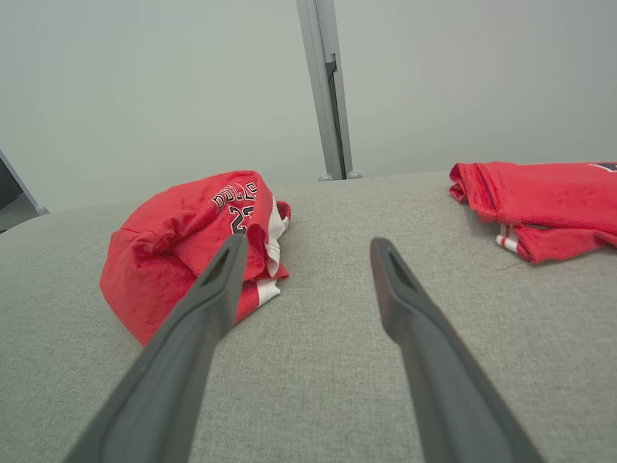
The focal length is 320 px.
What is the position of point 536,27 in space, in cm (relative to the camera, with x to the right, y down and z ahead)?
(39.5, -35.5, 52.0)

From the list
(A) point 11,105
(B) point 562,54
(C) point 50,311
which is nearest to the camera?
(C) point 50,311

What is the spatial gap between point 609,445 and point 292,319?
19.3cm

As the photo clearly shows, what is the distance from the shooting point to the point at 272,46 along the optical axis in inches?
24.39

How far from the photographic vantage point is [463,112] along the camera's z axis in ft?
2.04

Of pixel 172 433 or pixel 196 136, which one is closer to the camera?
pixel 172 433

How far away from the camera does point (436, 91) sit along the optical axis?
611mm

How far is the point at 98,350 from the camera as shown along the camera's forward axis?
0.842ft

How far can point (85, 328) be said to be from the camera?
28.0 cm

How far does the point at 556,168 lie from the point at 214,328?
36.9 centimetres

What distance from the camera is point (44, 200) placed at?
1.01m

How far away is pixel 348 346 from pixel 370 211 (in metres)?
0.18

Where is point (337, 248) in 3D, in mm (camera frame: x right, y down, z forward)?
(27, 16, 304)

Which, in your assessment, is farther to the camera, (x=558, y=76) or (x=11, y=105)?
(x=11, y=105)

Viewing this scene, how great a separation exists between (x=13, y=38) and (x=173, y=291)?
0.92 m

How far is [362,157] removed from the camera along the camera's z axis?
721 mm

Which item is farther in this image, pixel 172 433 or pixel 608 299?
pixel 608 299

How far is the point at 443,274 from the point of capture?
25.3cm

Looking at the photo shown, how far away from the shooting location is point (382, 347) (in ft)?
0.69

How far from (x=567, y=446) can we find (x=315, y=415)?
0.13 m

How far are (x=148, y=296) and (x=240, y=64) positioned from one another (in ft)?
1.91

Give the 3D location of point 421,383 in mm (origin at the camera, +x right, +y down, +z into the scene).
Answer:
(24, 32, 66)

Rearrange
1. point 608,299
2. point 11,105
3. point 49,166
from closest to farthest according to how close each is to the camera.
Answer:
point 608,299 → point 11,105 → point 49,166
